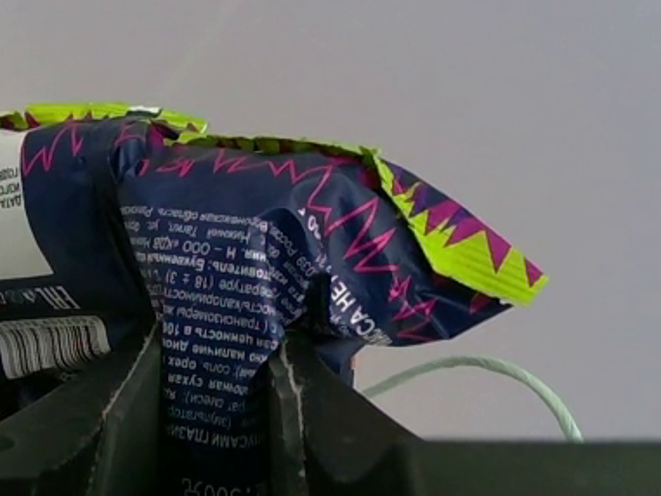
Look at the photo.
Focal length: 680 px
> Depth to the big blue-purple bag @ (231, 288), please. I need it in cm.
The big blue-purple bag @ (231, 288) sits about 11.5 centimeters away.
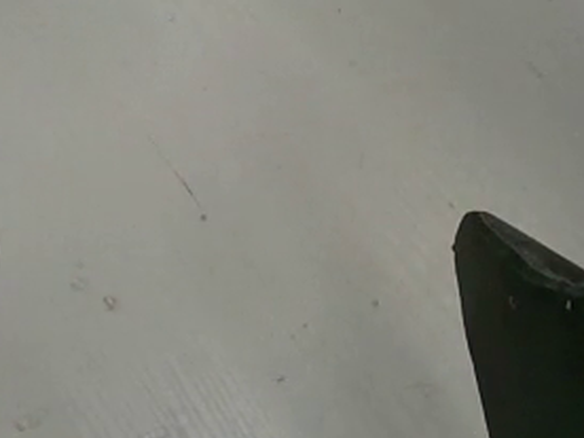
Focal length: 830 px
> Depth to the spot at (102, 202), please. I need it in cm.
The spot at (102, 202) sits about 32.8 centimeters away.
